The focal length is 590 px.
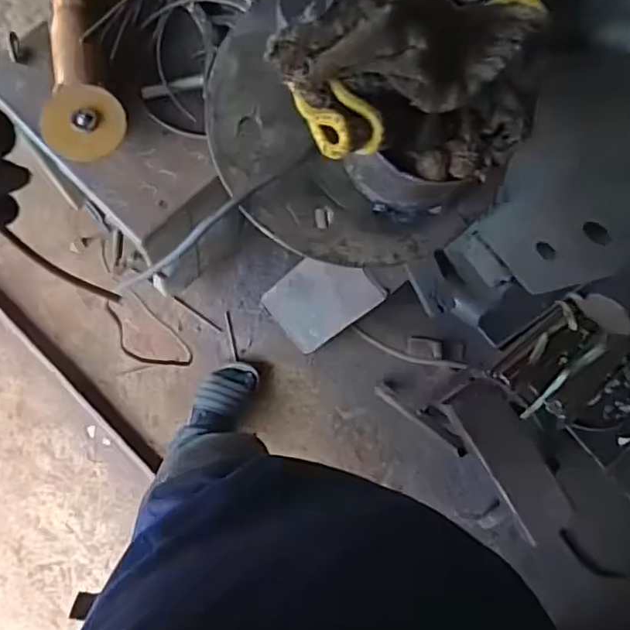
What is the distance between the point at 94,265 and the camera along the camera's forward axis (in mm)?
1177

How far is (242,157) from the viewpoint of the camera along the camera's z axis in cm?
45.4

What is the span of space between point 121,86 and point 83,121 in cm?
10.2

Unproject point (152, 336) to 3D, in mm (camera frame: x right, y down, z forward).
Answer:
(-341, 44, 1222)

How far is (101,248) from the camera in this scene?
1174 mm

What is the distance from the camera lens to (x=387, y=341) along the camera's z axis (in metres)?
1.30

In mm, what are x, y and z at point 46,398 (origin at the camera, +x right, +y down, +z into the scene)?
(-560, 173, 1205)

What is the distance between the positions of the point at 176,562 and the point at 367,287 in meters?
0.75

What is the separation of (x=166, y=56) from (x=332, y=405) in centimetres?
77.7

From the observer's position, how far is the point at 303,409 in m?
1.27

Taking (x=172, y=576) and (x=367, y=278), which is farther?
(x=367, y=278)

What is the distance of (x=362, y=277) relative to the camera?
42.65 inches

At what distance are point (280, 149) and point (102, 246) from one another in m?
0.82

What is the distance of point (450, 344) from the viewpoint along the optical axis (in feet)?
4.26

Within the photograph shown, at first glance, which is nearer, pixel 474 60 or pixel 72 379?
pixel 474 60

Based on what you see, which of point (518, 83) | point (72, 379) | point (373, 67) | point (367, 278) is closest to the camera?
point (373, 67)

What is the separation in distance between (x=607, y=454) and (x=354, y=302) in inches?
18.59

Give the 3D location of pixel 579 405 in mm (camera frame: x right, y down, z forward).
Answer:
(384, 132, 891)

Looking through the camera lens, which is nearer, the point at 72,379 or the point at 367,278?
the point at 367,278

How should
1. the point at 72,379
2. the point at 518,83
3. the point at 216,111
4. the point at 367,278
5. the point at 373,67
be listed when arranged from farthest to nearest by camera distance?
the point at 72,379 → the point at 367,278 → the point at 216,111 → the point at 518,83 → the point at 373,67

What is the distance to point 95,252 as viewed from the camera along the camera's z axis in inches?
46.07

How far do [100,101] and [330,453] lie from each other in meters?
0.86

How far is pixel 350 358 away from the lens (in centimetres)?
128.1
